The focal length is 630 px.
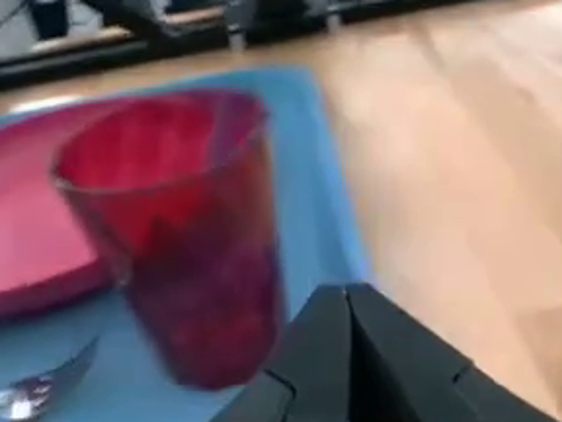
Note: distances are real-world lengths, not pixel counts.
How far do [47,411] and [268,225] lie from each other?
5.83 inches

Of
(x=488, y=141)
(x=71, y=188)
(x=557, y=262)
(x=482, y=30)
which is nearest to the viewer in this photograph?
(x=71, y=188)

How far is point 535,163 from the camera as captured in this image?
42.7 centimetres

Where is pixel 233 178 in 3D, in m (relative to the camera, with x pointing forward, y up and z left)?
(0.241, 0.012, 0.018)

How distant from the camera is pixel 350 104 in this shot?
541 mm

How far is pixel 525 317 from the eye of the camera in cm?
32.5

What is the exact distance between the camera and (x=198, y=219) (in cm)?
23.9

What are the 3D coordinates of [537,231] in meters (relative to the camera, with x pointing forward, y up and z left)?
(0.375, -0.012, -0.152)

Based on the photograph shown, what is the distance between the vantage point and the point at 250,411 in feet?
0.21

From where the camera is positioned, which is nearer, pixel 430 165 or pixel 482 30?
pixel 430 165

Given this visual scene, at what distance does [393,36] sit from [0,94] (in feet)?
1.46

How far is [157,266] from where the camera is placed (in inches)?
9.75

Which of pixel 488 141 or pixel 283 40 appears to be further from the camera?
pixel 283 40

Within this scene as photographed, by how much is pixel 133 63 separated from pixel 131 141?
18.56 inches

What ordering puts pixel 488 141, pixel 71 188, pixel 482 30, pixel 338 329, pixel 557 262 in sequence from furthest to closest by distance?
1. pixel 482 30
2. pixel 488 141
3. pixel 557 262
4. pixel 71 188
5. pixel 338 329

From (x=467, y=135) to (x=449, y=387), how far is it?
421 mm

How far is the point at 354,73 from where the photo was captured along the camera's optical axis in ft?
1.96

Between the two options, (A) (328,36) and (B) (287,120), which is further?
(A) (328,36)

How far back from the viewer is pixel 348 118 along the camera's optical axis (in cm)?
52.1

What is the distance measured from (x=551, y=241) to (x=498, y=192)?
54 millimetres

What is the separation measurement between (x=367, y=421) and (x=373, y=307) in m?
0.02

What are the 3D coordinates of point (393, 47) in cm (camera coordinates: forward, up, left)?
(63.3, 16.3, -11.3)

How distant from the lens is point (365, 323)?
8.9 cm
